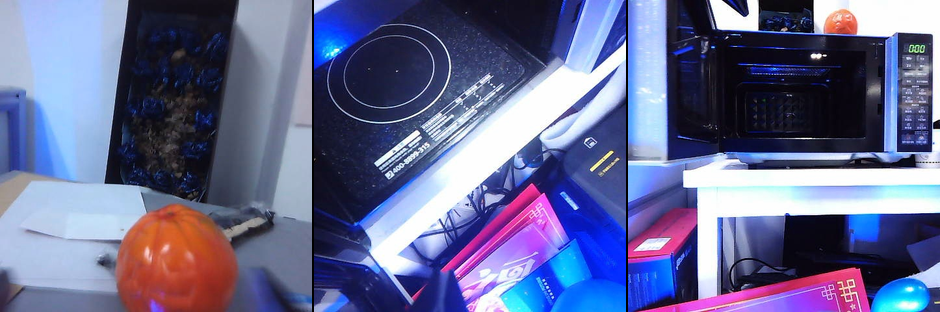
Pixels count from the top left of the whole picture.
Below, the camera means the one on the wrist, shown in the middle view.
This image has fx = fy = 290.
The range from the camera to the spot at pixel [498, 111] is 15 in.
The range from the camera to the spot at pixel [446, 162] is 14 in.
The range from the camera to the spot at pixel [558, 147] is 27 in.
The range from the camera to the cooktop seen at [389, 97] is 15 in.
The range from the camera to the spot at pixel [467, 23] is 16 in.
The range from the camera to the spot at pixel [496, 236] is 22 in.
